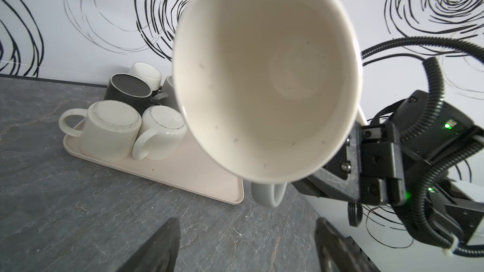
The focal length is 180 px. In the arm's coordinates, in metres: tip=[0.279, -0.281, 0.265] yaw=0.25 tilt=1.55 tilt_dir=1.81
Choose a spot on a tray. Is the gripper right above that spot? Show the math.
Tray: pixel (189, 171)
Where the gripper would land: below the image
Offset right in the image ~ 0.001 m
Offset up in the image ~ 0.274 m
Image right, in the arm's axes = (cos(yaw), sin(yaw)) = (cos(0.25), sin(0.25)) = (0.969, 0.247)
Image up, in the arm's axes = (-sin(yaw), cos(yaw)) = (-0.247, 0.969)
Move = offset right * image right + offset up * image up = 0.001 * (0.969, 0.247) + 0.274 * (-0.247, 0.969) = (-0.067, 0.266) m
Goal = tip + move = (0.279, -0.281) + (-0.067, 0.266) = (0.212, -0.015) m
Distance to move = sqrt((-0.067)**2 + 0.266**2) = 0.274 m
Lined up (within 0.02 m)? 0.274 >= 0.02, so no
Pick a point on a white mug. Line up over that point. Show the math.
White mug: pixel (108, 133)
Where the gripper would land: below the image
Offset right in the image ~ -0.157 m
Offset up in the image ~ 0.206 m
Image right, in the arm's axes = (cos(yaw), sin(yaw)) = (cos(0.25), sin(0.25)) = (0.969, 0.247)
Image up, in the arm's axes = (-sin(yaw), cos(yaw)) = (-0.247, 0.969)
Move = offset right * image right + offset up * image up = -0.157 * (0.969, 0.247) + 0.206 * (-0.247, 0.969) = (-0.203, 0.161) m
Goal = tip + move = (0.279, -0.281) + (-0.203, 0.161) = (0.076, -0.120) m
Distance to move = sqrt((-0.203)**2 + 0.161**2) = 0.259 m
Lined up already (within 0.02 m)? 0.259 >= 0.02, so no
